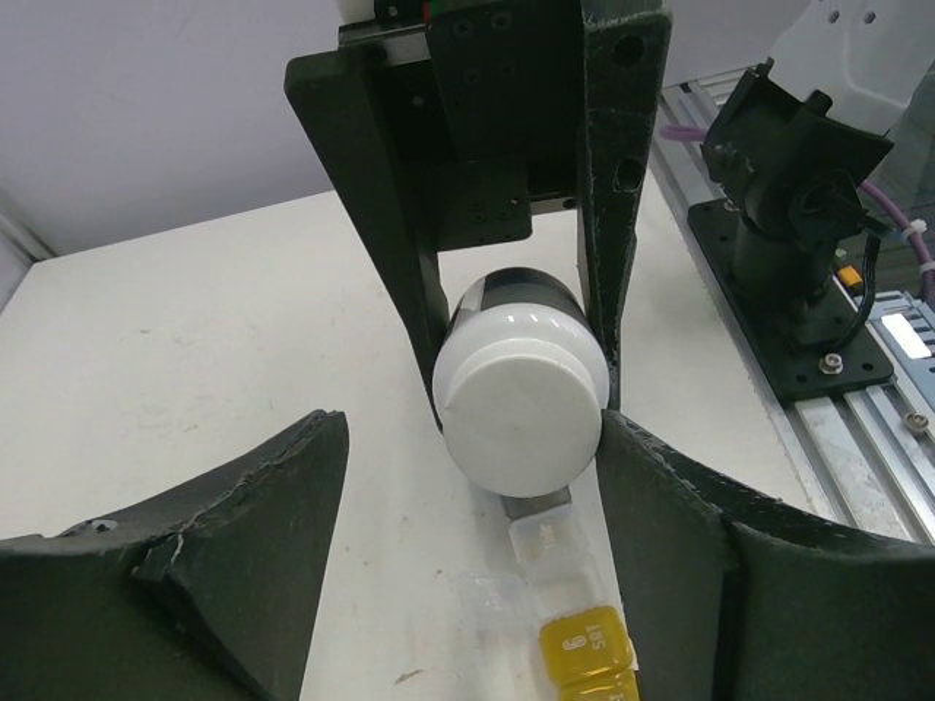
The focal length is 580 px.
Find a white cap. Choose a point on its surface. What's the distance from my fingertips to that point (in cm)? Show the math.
Where the fingertips would meet: at (468, 425), depth ≈ 14.9 cm
White cap: at (520, 383), depth ≈ 13.7 cm
Forward = object depth - fingertip depth = 13.7 - 14.9 = -1.2 cm
Right of the fingertips ≈ 1.2 cm
Down from the fingertips ≈ -1.2 cm
Straight-line distance = sqrt(forward^2 + right^2 + down^2) = sqrt((-1.2)^2 + 1.2^2 + (-1.2)^2) = 2.1 cm
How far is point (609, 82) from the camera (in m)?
0.147
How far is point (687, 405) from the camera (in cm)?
36.9
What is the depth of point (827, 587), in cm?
5.0
